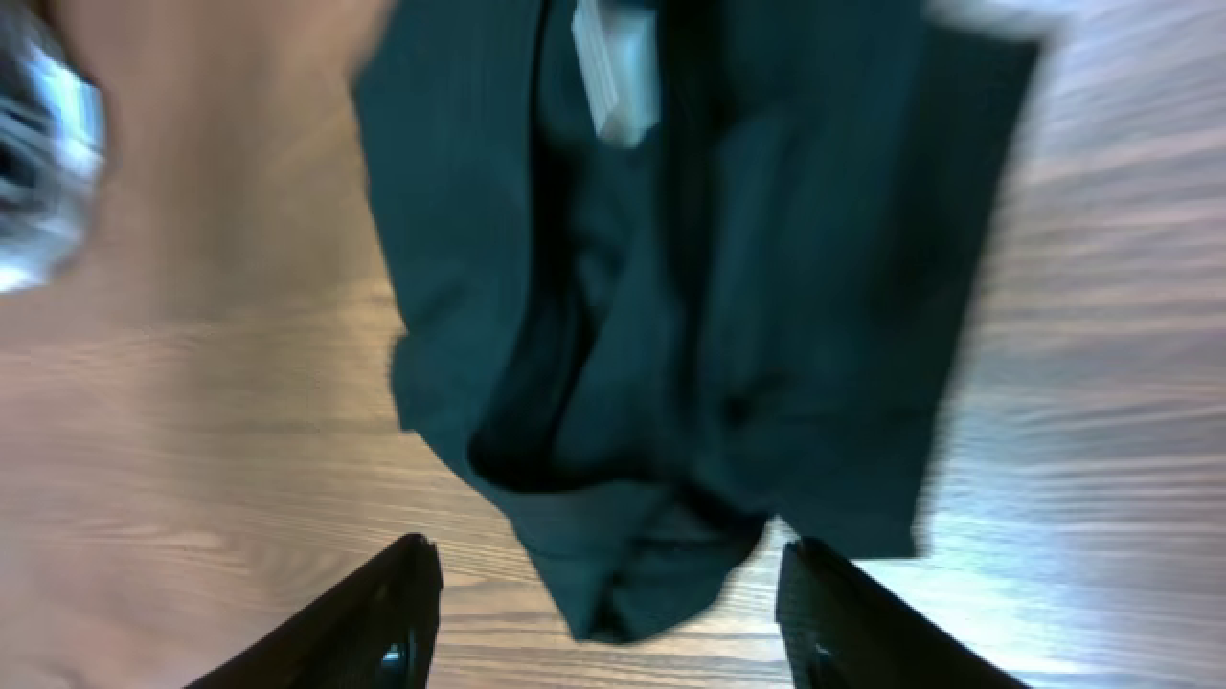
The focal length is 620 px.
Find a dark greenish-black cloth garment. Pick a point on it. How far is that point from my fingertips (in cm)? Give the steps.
Where the fingertips would meet: at (606, 569), depth: about 9.5 cm
Dark greenish-black cloth garment: at (682, 297), depth: about 21.1 cm
Ahead = object depth - fingertip depth = 21.1 - 9.5 = 11.6 cm
Right of the fingertips: about 2.6 cm
Down from the fingertips: about -5.0 cm
Straight-line distance = sqrt(ahead^2 + right^2 + down^2) = sqrt(11.6^2 + 2.6^2 + (-5.0)^2) = 12.9 cm
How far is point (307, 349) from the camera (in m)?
0.355
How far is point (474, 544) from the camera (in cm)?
33.0
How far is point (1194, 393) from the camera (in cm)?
17.0
